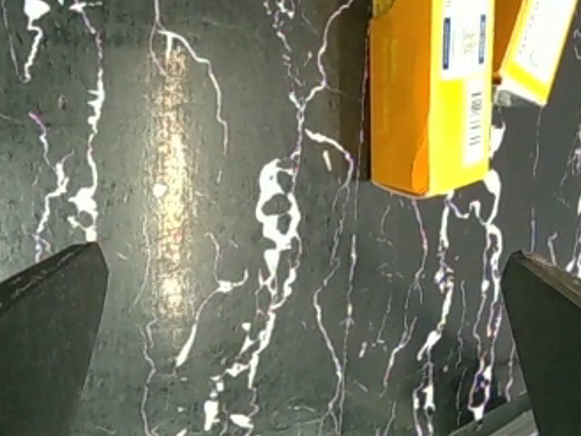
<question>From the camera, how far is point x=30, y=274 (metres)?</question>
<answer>0.125 metres</answer>
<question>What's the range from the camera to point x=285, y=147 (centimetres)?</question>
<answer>31.3 centimetres</answer>
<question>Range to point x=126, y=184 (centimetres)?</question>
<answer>26.6 centimetres</answer>
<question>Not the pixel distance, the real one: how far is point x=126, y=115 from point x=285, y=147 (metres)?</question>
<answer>0.080 metres</answer>
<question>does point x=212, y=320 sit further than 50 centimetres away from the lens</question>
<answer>no</answer>
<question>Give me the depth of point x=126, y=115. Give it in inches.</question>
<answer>10.2 inches</answer>
